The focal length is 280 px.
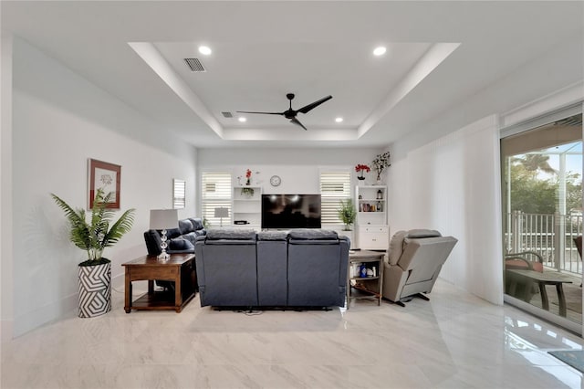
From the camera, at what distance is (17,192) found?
265 cm

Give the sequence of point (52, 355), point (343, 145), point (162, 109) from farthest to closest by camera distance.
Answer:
1. point (343, 145)
2. point (162, 109)
3. point (52, 355)

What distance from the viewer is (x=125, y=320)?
3.07m

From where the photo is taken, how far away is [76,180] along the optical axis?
11.0 feet

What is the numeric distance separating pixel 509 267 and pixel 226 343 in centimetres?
356

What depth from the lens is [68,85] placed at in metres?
3.24

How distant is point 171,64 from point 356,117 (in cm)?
369

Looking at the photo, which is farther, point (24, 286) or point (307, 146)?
point (307, 146)

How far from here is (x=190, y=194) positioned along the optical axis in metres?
7.14

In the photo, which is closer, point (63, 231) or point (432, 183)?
point (63, 231)

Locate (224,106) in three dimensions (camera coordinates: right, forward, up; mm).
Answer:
(-1263, 5195, 1635)

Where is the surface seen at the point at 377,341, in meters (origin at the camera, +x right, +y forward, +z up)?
(0.80, 2.61, -1.37)

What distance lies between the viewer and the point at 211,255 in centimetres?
316

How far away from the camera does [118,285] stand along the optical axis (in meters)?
4.14

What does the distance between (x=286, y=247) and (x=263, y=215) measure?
4.20 metres

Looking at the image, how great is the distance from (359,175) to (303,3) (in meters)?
5.91

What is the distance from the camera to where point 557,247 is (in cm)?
299

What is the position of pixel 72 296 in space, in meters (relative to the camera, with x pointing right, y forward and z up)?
(-2.57, 3.28, -1.19)

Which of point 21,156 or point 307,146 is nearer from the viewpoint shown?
point 21,156

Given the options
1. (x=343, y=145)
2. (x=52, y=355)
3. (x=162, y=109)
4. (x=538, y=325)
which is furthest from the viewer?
(x=343, y=145)

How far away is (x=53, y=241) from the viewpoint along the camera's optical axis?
3027 mm

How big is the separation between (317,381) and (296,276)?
4.19ft

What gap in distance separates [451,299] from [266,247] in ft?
8.58
